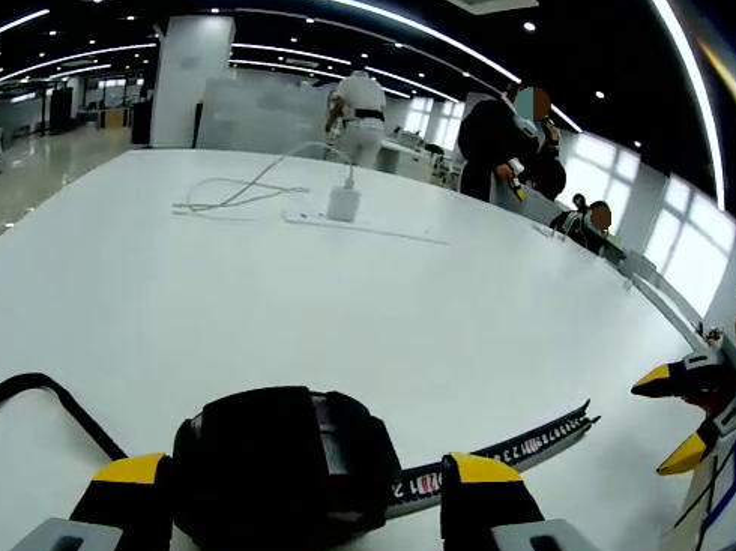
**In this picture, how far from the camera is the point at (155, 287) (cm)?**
23.8

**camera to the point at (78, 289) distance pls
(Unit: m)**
0.199

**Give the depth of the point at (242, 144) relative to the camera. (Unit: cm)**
93.3

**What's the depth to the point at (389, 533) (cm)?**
12.4

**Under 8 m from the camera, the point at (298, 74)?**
Yep.

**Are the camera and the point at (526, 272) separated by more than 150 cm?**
Nope.

